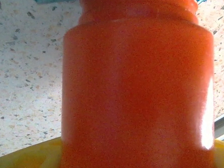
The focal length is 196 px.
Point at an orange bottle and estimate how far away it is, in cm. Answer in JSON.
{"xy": [138, 83], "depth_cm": 5.4}
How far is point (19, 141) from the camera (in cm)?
16.4
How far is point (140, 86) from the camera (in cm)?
5.4
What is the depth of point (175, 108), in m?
0.06
